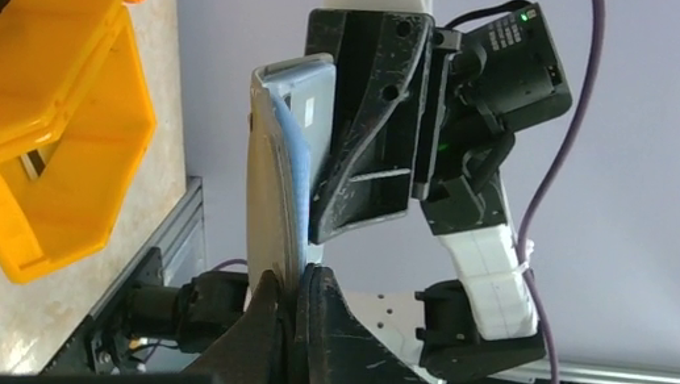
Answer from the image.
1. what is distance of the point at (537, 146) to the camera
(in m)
0.847 meters.
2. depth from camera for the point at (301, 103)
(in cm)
21.0 centimeters.
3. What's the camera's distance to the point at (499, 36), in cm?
34.4 centimeters.
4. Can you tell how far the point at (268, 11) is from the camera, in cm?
80.2 centimeters.
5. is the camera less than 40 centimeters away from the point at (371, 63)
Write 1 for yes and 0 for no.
1
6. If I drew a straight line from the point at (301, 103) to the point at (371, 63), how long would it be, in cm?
8.5 centimeters.
